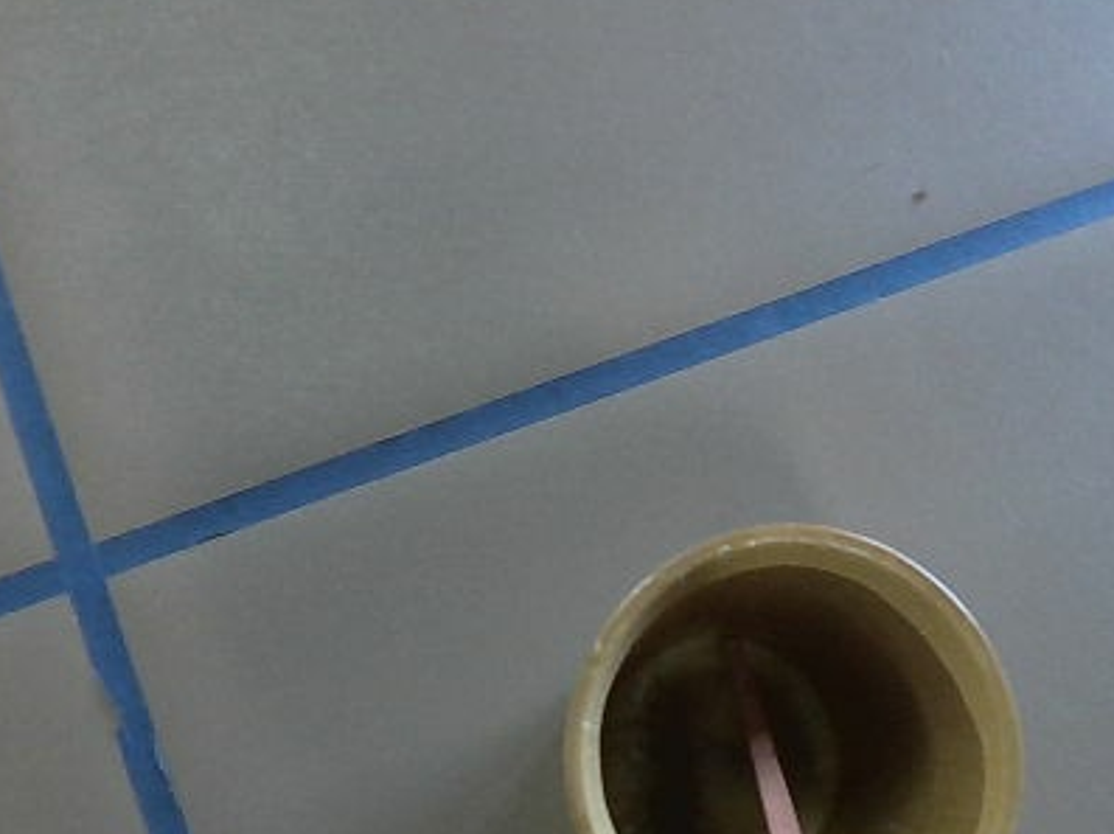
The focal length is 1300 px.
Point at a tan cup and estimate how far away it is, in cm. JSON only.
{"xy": [933, 737], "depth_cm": 27.0}
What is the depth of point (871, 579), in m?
0.242
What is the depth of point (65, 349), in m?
0.358
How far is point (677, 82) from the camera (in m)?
0.385
